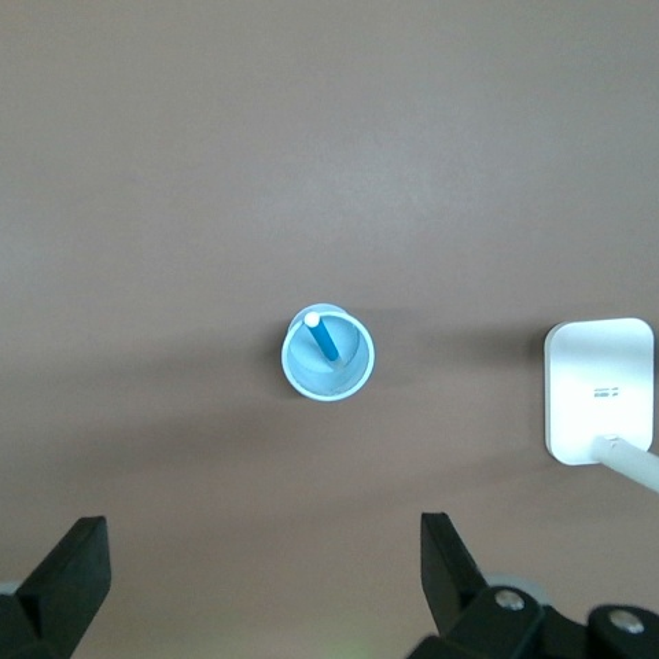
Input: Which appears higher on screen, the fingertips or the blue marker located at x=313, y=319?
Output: the blue marker located at x=313, y=319
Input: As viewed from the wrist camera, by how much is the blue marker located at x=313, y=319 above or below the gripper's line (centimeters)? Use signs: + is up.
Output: 3.4
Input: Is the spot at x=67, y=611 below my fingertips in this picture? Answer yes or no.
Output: yes
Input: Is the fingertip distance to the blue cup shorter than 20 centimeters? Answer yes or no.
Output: no
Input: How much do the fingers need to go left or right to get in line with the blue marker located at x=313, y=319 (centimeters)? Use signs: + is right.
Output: 2.6
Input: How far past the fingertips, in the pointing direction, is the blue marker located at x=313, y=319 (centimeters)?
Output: 32.6
